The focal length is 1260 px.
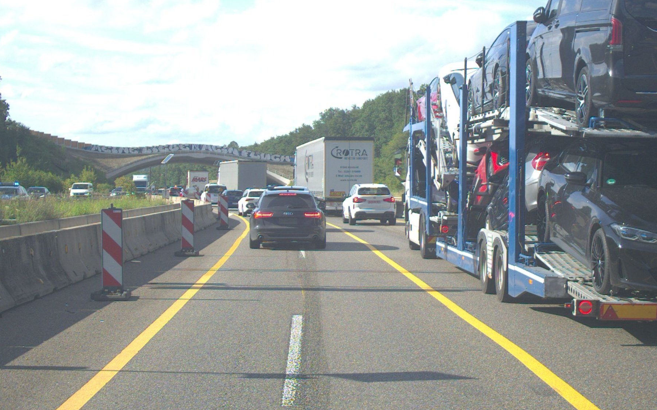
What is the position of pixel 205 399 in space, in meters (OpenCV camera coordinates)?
(-0.88, 1.38, 8.96)

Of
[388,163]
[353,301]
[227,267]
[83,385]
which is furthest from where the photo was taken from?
[388,163]

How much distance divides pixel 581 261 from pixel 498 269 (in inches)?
128

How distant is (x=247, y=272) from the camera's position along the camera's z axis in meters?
21.9

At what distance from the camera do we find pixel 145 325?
1357cm

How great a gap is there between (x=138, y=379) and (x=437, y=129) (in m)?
15.9

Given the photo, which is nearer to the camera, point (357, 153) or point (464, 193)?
point (464, 193)

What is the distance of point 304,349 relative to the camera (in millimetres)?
11643

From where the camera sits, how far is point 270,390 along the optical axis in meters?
9.22

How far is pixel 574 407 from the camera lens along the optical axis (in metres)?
8.68

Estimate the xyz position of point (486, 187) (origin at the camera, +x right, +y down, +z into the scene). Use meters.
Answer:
(2.78, -0.30, 22.10)

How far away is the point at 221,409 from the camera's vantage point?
857cm

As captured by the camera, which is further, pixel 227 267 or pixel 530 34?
pixel 227 267

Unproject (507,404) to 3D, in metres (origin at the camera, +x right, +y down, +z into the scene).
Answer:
(1.26, 1.39, 8.83)

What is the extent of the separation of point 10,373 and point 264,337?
10.1 feet

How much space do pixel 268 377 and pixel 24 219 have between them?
14.0m

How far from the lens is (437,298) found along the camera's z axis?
17027 millimetres

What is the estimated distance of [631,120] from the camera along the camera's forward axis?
40.5 feet

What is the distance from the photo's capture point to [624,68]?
39.5ft

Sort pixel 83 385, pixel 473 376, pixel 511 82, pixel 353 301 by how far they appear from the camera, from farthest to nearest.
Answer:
pixel 511 82
pixel 353 301
pixel 473 376
pixel 83 385

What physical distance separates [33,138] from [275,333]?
5275mm

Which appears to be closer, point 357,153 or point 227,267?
point 227,267

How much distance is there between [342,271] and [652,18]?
11360 mm
